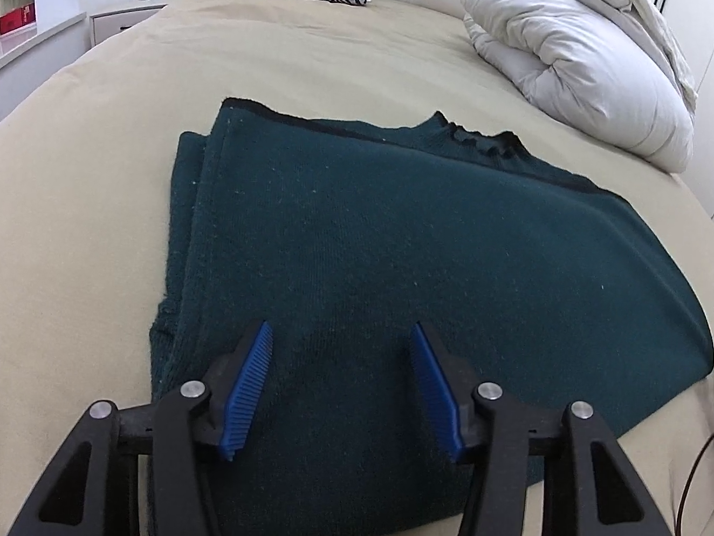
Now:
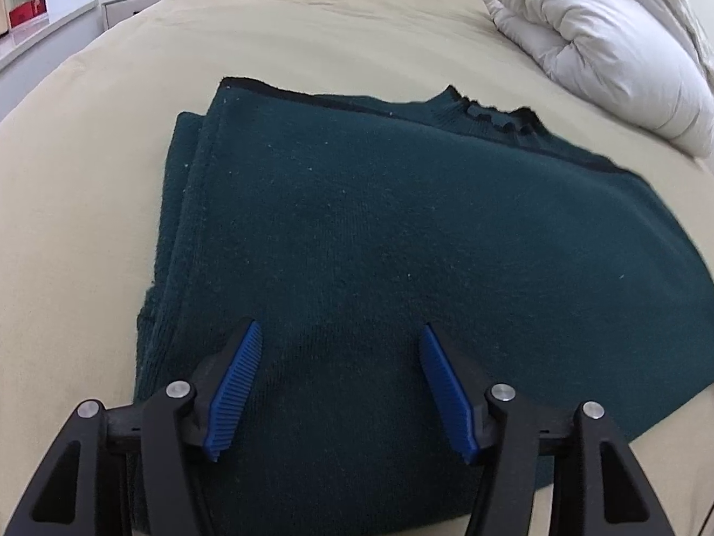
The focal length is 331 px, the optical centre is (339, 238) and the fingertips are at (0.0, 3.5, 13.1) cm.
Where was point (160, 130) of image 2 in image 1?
[162, 147]
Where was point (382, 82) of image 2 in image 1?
[372, 107]
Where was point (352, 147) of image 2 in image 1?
[350, 170]
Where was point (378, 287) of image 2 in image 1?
[387, 295]
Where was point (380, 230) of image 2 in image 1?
[384, 242]
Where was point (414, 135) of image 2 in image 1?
[407, 159]
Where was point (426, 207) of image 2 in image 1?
[424, 223]
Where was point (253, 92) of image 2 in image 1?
[255, 114]
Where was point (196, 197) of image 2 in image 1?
[206, 214]
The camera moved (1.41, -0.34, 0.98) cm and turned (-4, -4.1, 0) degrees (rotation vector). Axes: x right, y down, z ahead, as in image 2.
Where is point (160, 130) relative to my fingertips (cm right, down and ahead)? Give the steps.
In image 1: (162, 147)
Lens distortion: too large to triangulate
Depth by eye ≈ 20.1 cm
Right of the camera ≈ -12.7 cm
Down from the camera ≈ -7.7 cm
From the fingertips = (right, down, depth) - fingertips = (-12.7, -7.7, 20.1) - (0.0, 3.5, 13.1) = (-12.7, -11.2, 7.0) cm
Between the fingers? no
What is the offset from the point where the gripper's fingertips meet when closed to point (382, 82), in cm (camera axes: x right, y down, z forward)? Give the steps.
In image 1: (372, 107)
Lens distortion: too large to triangulate
Depth by eye ≈ 29.0 cm
Right of the camera ≈ 4.1 cm
Down from the camera ≈ -15.0 cm
From the fingertips = (right, down, depth) - fingertips = (4.1, -15.0, 29.0) - (0.0, 3.5, 13.1) = (4.1, -18.5, 15.9) cm
Between the fingers? no
